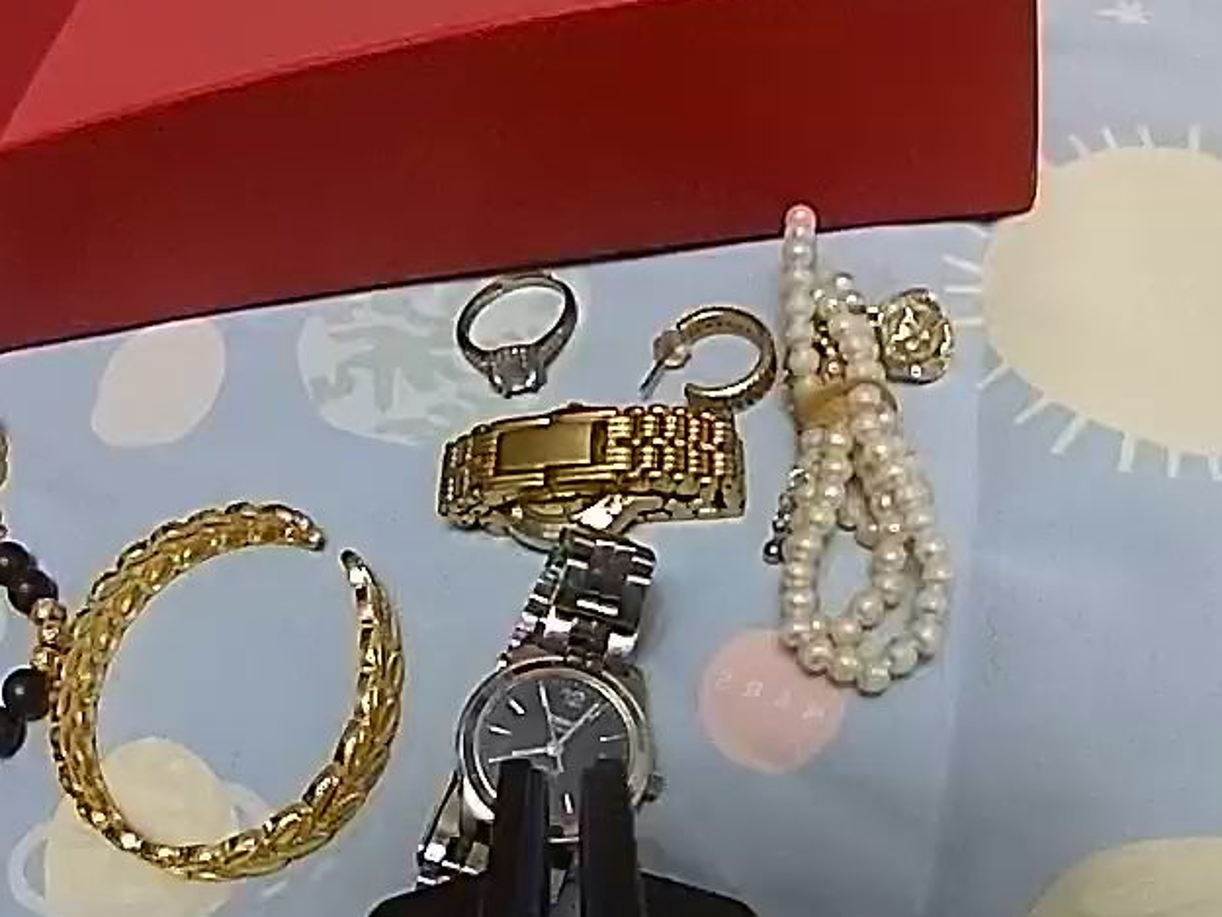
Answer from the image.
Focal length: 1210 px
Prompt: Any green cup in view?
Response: No.

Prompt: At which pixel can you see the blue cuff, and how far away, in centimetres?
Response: Not found.

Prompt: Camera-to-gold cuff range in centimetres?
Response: 17.1cm.

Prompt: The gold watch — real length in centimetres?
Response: 4.5cm.

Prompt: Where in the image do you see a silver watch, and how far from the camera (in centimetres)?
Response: (562, 718), 14.6cm

